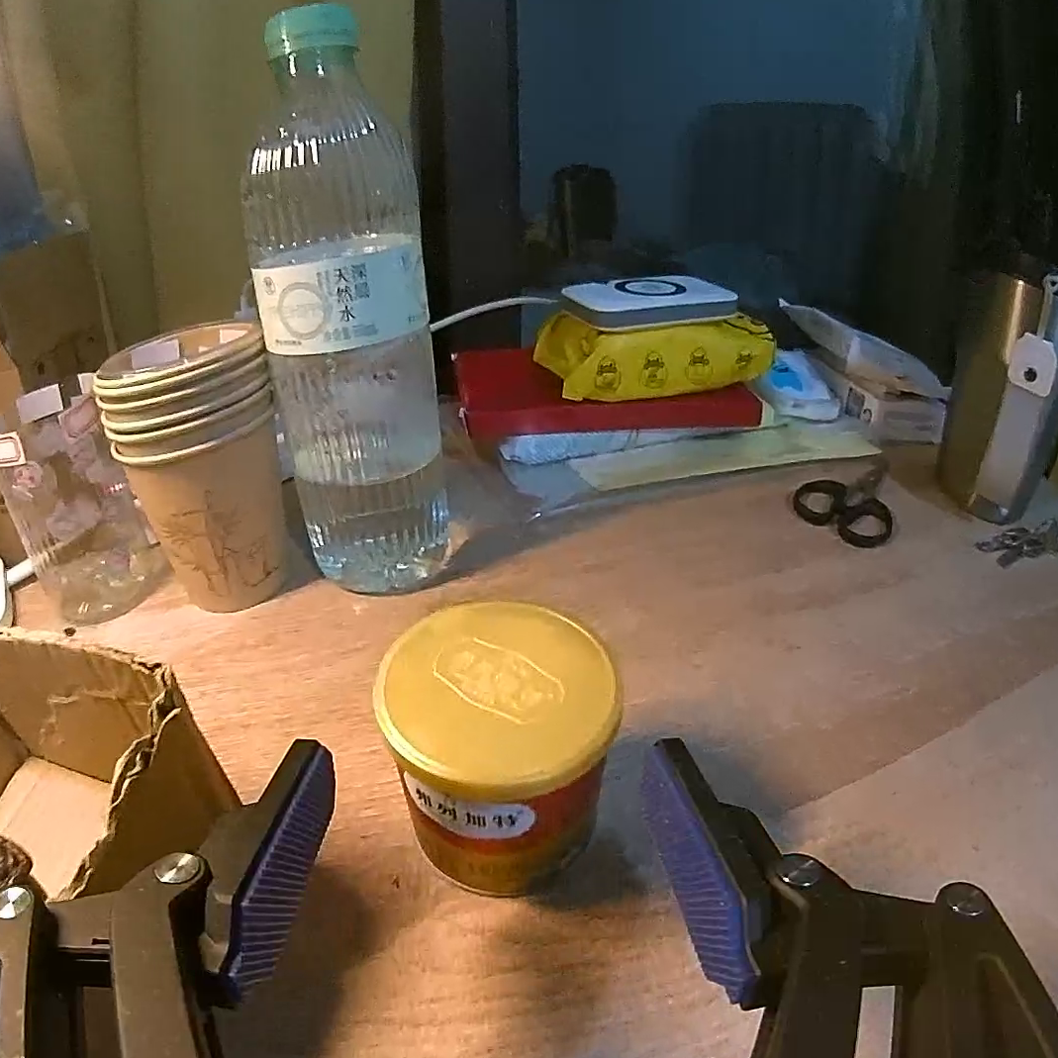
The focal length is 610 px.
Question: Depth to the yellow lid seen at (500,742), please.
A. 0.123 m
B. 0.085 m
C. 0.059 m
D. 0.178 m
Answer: A

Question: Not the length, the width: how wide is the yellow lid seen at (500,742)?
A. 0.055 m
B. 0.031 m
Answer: A

